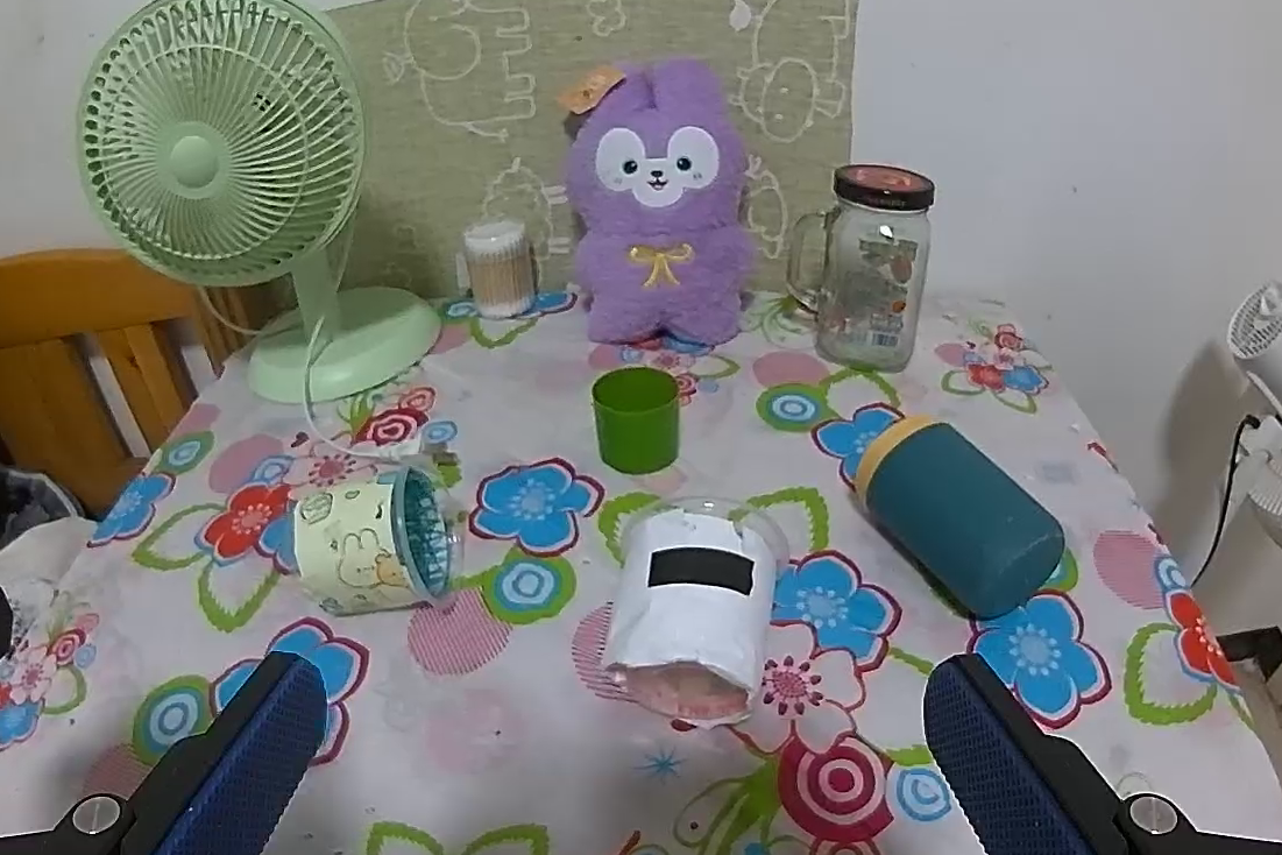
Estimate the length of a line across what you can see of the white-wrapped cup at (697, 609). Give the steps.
True span ≈ 6.4 cm
Edges: (616, 594), (769, 624)
Span in the image = sqrt((769 - 616)^2 + (624 - 594)^2) = 156 px
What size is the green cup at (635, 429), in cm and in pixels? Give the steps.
True span ≈ 6.8 cm
Edges: (635, 366), (635, 473)
Span in the image = 473 - 366 = 107 px
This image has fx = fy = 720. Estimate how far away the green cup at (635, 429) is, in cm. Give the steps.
Depth = focal length * true span / span in the image = 720 * 6.8 / 107 = 45.8 cm
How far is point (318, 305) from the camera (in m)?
0.54
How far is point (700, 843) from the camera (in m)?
0.25
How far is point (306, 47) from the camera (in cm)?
35.2
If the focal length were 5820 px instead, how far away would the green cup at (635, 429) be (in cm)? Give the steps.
Depth = focal length * true span / span in the image = 5820 * 6.8 / 107 = 369.9 cm
